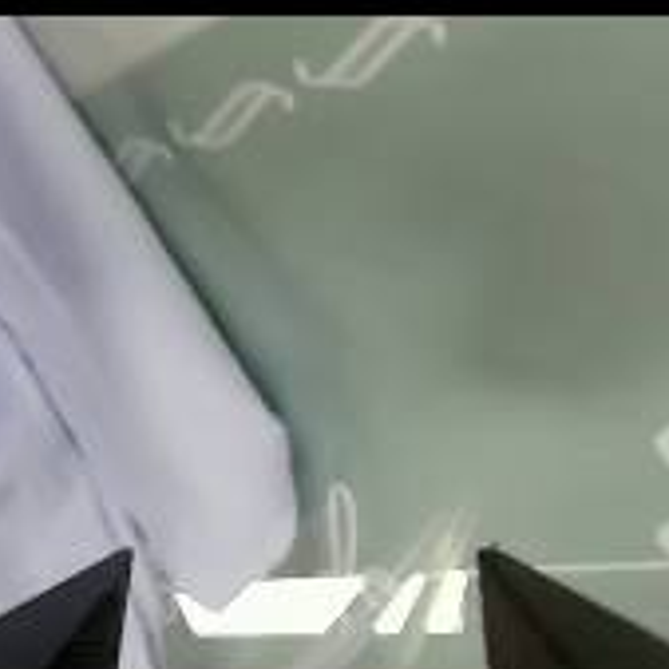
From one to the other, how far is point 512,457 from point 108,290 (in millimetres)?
110

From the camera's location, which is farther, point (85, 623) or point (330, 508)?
point (330, 508)

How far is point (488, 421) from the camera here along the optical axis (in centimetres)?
20.6

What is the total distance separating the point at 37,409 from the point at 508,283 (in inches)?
5.90

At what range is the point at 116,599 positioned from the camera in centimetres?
17.6

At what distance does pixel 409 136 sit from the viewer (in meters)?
0.19

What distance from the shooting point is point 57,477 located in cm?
27.3

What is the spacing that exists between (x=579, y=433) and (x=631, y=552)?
0.100 feet

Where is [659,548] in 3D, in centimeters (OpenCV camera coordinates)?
(7.1, 4.7, 19.8)

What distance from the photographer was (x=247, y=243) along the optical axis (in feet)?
0.71

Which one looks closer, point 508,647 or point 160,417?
point 508,647

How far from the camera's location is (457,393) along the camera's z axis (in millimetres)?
207

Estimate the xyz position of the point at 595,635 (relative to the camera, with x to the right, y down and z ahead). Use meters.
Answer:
(0.043, 0.049, 0.147)

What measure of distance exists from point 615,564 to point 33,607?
127 millimetres

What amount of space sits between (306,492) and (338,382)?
0.04 metres

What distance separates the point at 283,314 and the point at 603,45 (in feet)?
0.31

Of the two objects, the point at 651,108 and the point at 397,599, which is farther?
the point at 397,599

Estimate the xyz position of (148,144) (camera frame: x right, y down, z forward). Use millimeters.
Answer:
(-45, -46, 220)

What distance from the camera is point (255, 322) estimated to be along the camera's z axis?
226 millimetres

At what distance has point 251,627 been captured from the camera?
10.89 inches

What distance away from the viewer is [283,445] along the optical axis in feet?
0.76
